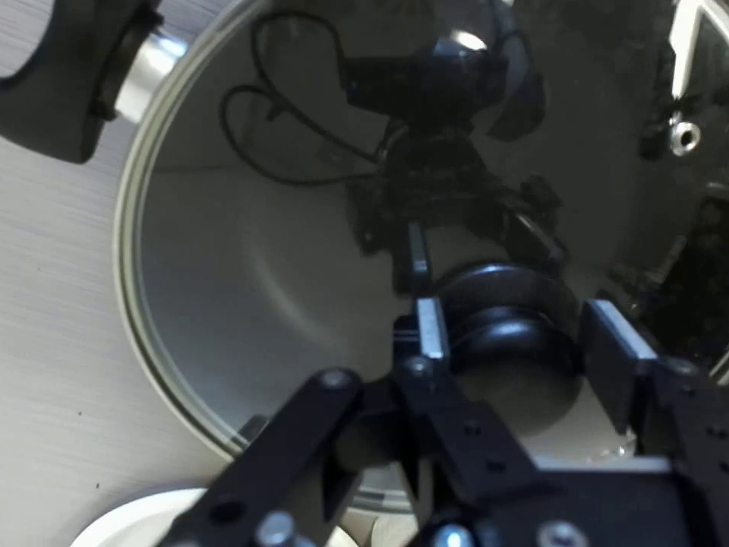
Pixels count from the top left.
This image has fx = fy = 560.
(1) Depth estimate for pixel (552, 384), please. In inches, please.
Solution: 6.2
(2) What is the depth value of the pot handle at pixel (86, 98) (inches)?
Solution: 7.3
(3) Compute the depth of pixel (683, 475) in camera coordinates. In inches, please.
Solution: 3.3
